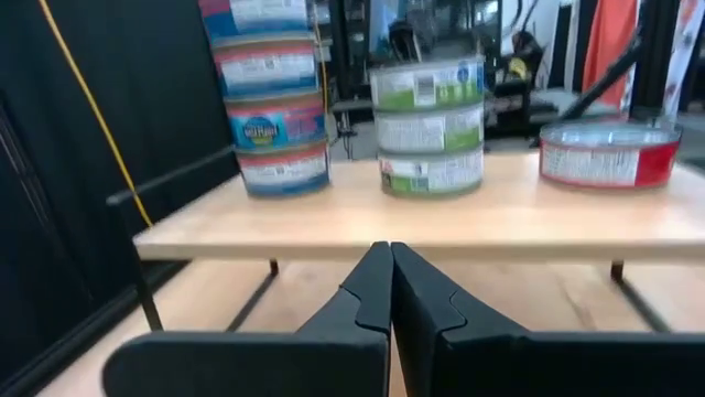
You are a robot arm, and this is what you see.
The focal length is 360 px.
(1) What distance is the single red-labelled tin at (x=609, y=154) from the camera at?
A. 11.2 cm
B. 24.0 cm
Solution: B.
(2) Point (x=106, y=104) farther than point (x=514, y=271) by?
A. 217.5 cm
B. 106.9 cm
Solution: B.
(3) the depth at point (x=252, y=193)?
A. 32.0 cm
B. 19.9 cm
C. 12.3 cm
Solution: A.
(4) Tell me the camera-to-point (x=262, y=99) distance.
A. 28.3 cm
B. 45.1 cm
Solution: A.
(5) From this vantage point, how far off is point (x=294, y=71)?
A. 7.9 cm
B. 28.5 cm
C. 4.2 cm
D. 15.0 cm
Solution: B.
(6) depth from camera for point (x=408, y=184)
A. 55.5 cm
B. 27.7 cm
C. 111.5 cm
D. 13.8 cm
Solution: B.
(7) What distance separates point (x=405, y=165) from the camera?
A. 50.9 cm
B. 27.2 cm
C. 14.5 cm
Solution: B.
